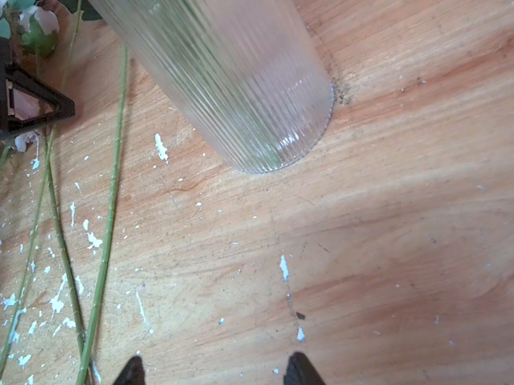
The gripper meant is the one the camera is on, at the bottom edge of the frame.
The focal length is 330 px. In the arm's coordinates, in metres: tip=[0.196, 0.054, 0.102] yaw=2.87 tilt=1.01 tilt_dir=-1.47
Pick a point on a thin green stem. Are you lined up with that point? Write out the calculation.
Thin green stem: at (117, 159)
Going straight down, the gripper lands at: (309, 360)
Offset right in the picture ≈ -0.153 m
Offset up in the picture ≈ 0.150 m
Picture right, in the arm's axes = (cos(yaw), sin(yaw)) = (cos(2.87), sin(2.87)) = (-0.963, 0.268)
Picture up, in the arm's axes = (-sin(yaw), cos(yaw)) = (-0.268, -0.963)
Move = offset right × picture right + offset up × picture up = -0.153 × (-0.963, 0.268) + 0.150 × (-0.268, -0.963) = (0.107, -0.185) m
New position = tip + move = (0.196, 0.054) + (0.107, -0.185) = (0.303, -0.131) m
Distance to move = √(0.107² + (-0.185)²) = 0.214 m
Lined up (within 0.02 m)? 0.214 ≥ 0.02, so no
